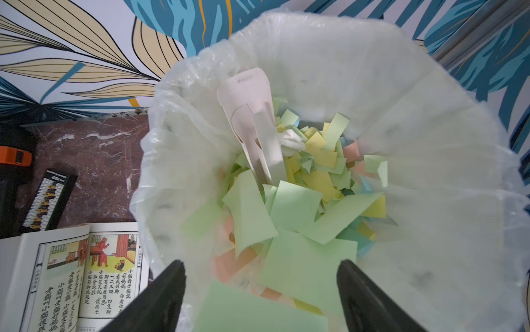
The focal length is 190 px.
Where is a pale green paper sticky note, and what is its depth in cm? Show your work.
Pixel: (346, 210)
Edge pixels: (309, 238), (375, 192)
Size in the image = √((375 − 309)² + (238 − 192)²) = 80 px
Actual size ≈ 7.5 cm
Distance = focal length × actual size ÷ size in the image = 190 × 7.5 ÷ 80 = 17.8 cm
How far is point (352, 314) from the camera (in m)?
0.083
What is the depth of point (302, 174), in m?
0.253
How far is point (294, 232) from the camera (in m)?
0.189
